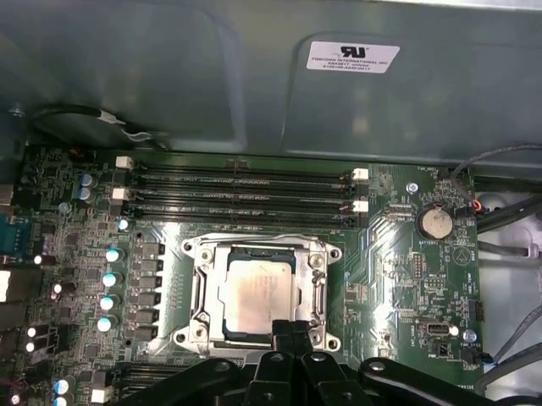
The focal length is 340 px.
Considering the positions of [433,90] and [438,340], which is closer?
[433,90]

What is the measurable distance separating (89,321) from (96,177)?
0.092 metres

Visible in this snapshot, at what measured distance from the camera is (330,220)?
0.217 meters

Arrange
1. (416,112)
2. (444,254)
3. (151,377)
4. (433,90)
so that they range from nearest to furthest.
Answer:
(433,90)
(416,112)
(151,377)
(444,254)

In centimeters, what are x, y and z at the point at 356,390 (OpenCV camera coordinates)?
(2.3, 4.8, 8.7)

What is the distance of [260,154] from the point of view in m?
0.226

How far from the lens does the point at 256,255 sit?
0.212 meters

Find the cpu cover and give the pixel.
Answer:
(315, 287)

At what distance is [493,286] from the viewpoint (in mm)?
231

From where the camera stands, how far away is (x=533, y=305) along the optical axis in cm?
23.0

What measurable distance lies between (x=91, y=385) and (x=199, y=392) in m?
0.123

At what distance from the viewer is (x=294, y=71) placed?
0.130m

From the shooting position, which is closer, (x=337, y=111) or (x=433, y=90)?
(x=433, y=90)

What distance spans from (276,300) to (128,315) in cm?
9.2

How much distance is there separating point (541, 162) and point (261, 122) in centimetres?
18.6

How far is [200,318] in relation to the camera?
205 millimetres

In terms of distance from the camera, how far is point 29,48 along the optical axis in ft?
0.414

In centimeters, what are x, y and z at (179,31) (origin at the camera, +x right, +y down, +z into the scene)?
(-3.0, -5.9, 11.2)
